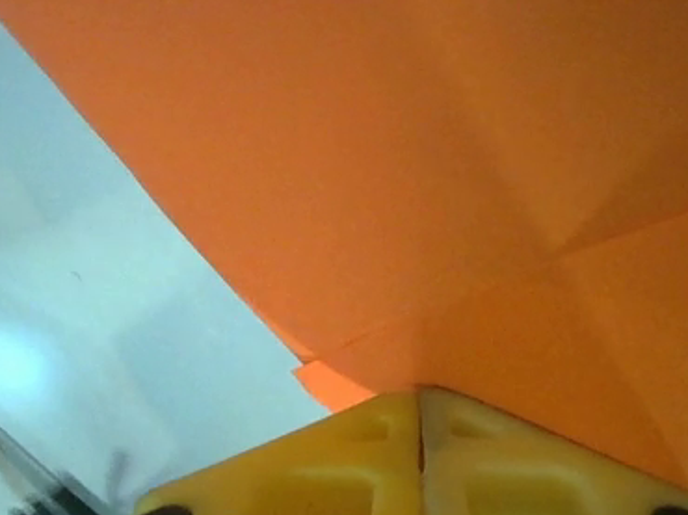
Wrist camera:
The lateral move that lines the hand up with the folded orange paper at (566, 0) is 12 mm to the right.
